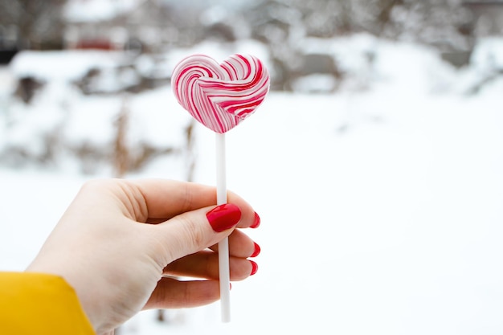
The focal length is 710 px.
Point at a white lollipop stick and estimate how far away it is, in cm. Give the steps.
Location: (223, 242)
Endpoints: (217, 132), (226, 320)
Span in pixels = √((226 - 217)² + (320 - 132)²) = 188 px
Physical span ≈ 8.8 cm
Depth = focal length × physical span / span in pixels = 710 × 8.8 / 188 = 33.2 cm
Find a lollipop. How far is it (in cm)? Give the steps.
Location: (222, 115)
Endpoints: (219, 64), (224, 320)
Span in pixels = √((224 - 219)² + (320 - 64)²) = 256 px
Physical span ≈ 11.6 cm
Depth = focal length × physical span / span in pixels = 710 × 11.6 / 256 = 32.2 cm
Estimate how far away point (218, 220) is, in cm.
32.2
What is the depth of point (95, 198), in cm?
30.9
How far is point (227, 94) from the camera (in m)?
0.320
